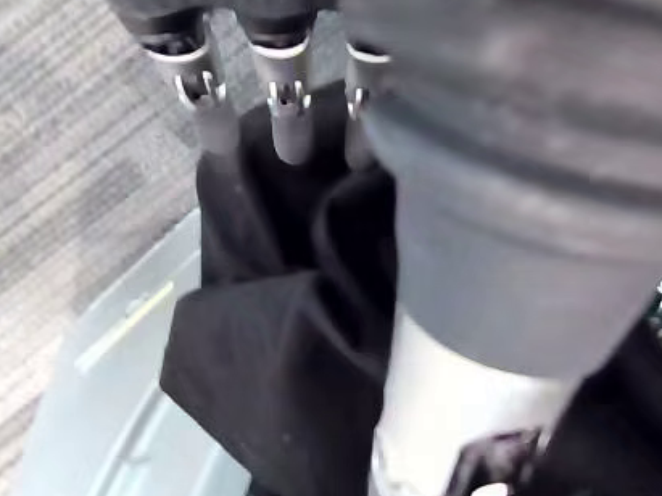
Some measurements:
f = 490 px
Query: I want the depth gap: how far behind the point at (x=599, y=139) is the point at (x=413, y=491)? Report lengths in millimetres.
Result: 59 millimeters.
Query: What's the range from the camera to the point at (x=368, y=475)? Report lengths in millimetres.
Result: 132 millimeters.
Query: How far does the point at (x=426, y=263) lie from the point of view of this shot? Report lengths in millimetres.
Result: 63 millimeters.
Query: Work out how far the point at (x=205, y=332) is from the camera's viewpoint. Report lengths in millimetres.
Result: 188 millimeters.
